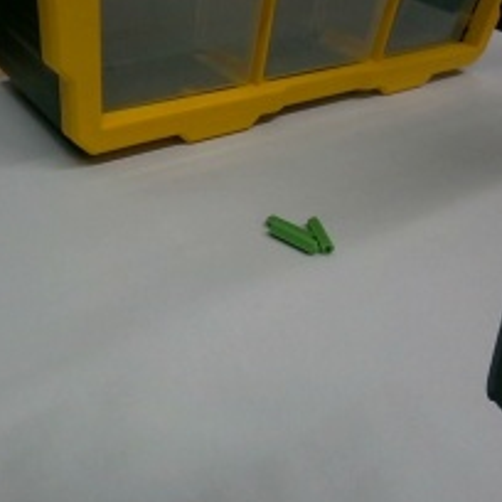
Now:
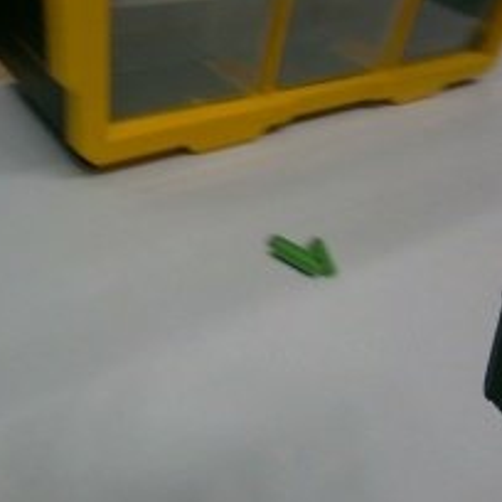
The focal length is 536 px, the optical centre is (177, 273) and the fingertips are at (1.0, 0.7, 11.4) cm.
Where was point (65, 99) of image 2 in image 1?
[58, 87]
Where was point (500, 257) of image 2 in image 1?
[495, 238]
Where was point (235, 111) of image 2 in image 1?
[227, 100]
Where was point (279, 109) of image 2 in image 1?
[270, 98]
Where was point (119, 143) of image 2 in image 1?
[113, 132]
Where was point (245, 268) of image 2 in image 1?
[241, 250]
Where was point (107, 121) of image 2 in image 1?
[100, 109]
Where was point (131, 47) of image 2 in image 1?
[123, 41]
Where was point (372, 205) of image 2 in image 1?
[366, 187]
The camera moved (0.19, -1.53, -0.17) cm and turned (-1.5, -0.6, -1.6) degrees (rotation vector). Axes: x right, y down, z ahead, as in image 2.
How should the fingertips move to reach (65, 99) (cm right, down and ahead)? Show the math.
In image 1: (58, 87)
Lens distortion: small
Corrected for the turn = (58, 87) rotated by (1.5, 0.6, 1.6) degrees = (68, 68)
Parallax in y = 68 - 99 = -31 px
Pixels from centre = 68 - 273 = -205 px
Depth = (focal length * move down - pixels from centre * move ahead) / parallax = (536 * (-1.53) - (-205) * (-0.17)) / (-31) = (-820.08 - 34.85) / (-31) = -854.93 / (-31) = 27.6 cm
Right of the camera = (x - centre x) * depth / focal length = (65 - 177) * 27.6 / 536 = -5.8 cm
Down from the camera = (y - centre y) * depth / focal length = (99 - 273) * 27.6 / 536 = -9.0 cm
Offset = (right, down, depth) - fingertips = (-5.8, -9.0, 27.6) - (1.0, 0.7, 11.4) = (-6.8, -9.7, 16.2) cm
If I closed now, would that point be between the fingertips? no
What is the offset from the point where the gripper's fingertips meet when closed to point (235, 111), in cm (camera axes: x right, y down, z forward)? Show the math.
In image 1: (227, 100)
Lens distortion: small
Corrected for the turn = (227, 100) rotated by (1.5, 0.6, 1.6) degrees = (238, 86)
Parallax in y = 86 - 111 = -25 px
Pixels from centre = 86 - 273 = -187 px
Depth = (focal length * move down - pixels from centre * move ahead) / parallax = (536 * (-1.53) - (-187) * (-0.17)) / (-25) = (-820.08 - 31.79) / (-25) = -851.87 / (-25) = 34.1 cm
Right of the camera = (x - centre x) * depth / focal length = (235 - 177) * 34.1 / 536 = 3.7 cm
Down from the camera = (y - centre y) * depth / focal length = (111 - 273) * 34.1 / 536 = -10.3 cm
Offset = (right, down, depth) - fingertips = (3.7, -10.3, 34.1) - (1.0, 0.7, 11.4) = (2.7, -11.0, 22.7) cm
If I closed now, would that point be between the fingertips? no
